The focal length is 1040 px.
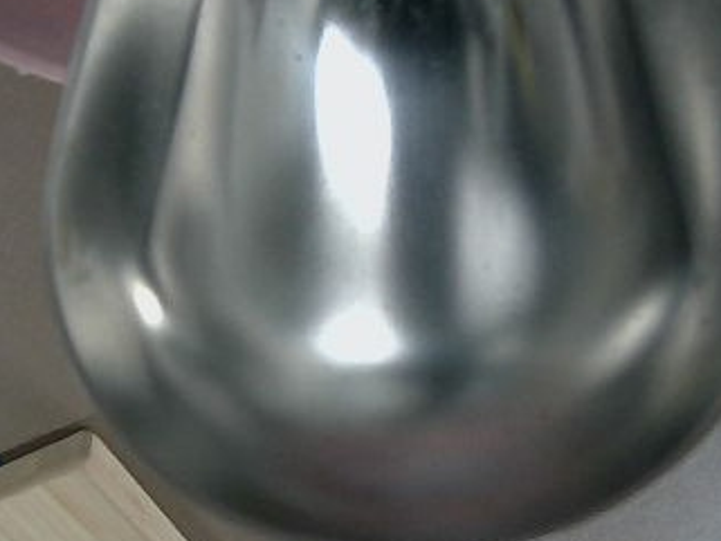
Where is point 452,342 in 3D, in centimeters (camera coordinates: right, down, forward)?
(0.9, 0.7, 10.3)

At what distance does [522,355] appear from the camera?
0.10 m

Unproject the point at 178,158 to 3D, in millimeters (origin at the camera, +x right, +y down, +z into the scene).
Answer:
(-19, -12, 107)

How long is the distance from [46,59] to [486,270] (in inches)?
4.61

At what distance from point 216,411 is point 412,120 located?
0.04 metres

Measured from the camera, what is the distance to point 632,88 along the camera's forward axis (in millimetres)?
111

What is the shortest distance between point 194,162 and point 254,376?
0.02 m

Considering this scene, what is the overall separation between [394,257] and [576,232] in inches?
0.75

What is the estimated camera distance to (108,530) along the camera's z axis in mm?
369

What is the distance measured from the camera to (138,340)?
10.9 centimetres

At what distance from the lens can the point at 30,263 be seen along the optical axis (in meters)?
0.32

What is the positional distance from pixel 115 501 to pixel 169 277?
0.912 feet

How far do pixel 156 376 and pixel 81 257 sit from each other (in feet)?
0.05

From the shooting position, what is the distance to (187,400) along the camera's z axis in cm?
10.8

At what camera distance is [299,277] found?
4.07 inches

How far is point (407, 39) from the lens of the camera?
10.5 centimetres

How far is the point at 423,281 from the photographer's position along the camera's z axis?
10.3cm

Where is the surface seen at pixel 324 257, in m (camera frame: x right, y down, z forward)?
(-0.004, -0.001, 0.103)
